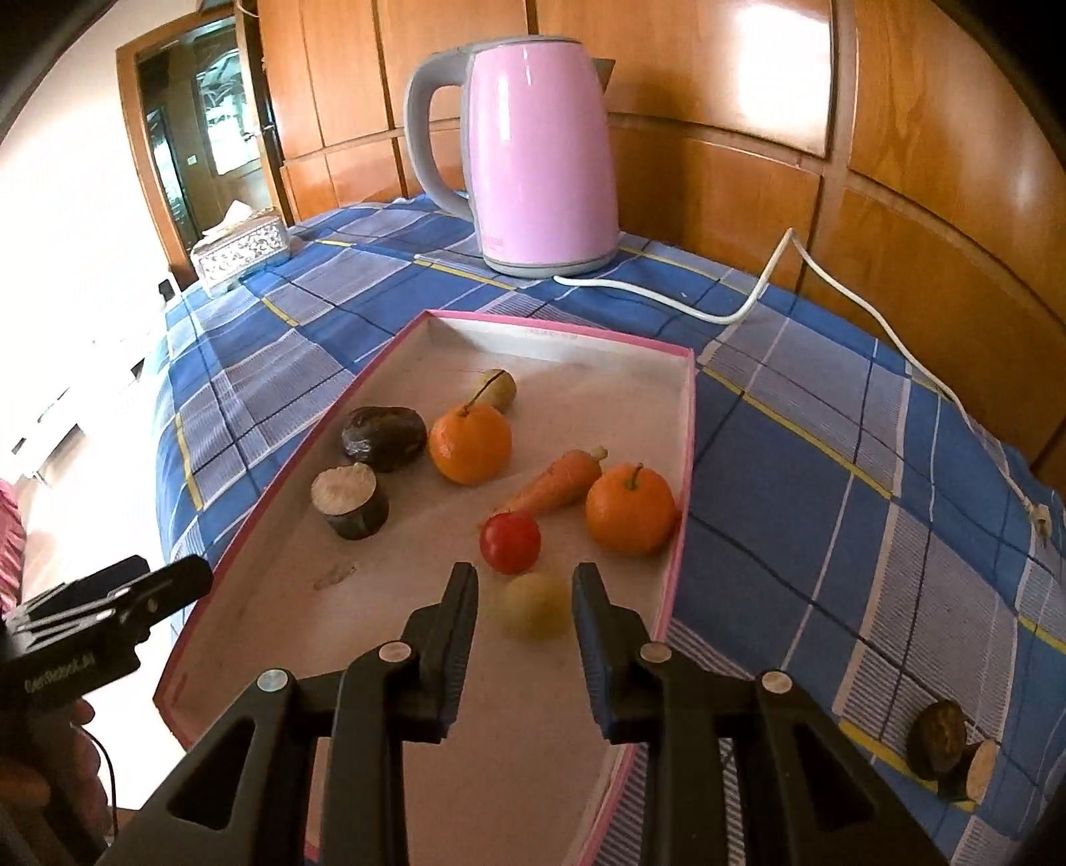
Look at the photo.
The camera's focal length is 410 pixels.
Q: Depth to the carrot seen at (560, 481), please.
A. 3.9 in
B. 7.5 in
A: B
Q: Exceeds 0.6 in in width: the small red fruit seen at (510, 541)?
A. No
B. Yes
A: B
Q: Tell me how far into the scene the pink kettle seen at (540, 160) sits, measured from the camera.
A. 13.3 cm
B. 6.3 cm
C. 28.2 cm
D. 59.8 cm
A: C
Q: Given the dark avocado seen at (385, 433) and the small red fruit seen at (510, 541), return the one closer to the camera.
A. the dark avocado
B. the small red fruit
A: B
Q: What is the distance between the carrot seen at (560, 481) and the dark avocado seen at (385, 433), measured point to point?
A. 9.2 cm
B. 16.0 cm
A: A
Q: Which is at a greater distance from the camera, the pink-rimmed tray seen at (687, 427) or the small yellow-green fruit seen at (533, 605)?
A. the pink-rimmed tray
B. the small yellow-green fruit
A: A
